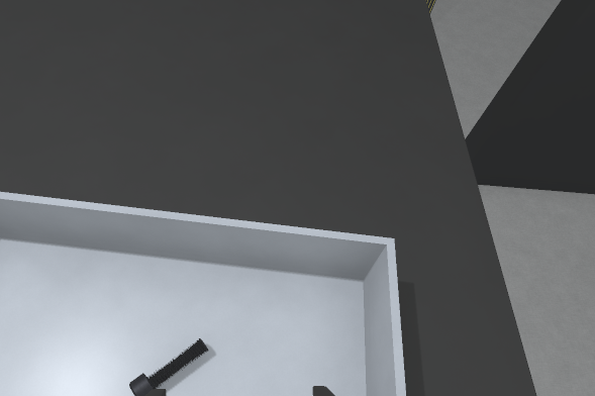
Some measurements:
left or right of the gripper, the surface at (94, 85)?
Answer: left
Before grasping the bin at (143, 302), should you move the gripper right? (Y/N)
Answer: N
teleop check: sideways distance from claw to the bolt in m? A rough figure will do.
Answer: left by 0.05
0.2 m forward along the gripper axis — would that still leave it short of the surface at (161, 190)? (Y/N)
Answer: N
If we only count the gripper's forward direction, how far is the bolt from the fingertips in m? A rough figure will do. Just the number.
Answer: 0.04
the surface at (454, 245) less than 0.1 m from the end effector fingertips
(Y/N)
Answer: N
How much left-right adjustment before the fingers are lined up with the surface at (161, 190) in m? A rough figure will do.
Answer: left by 0.07
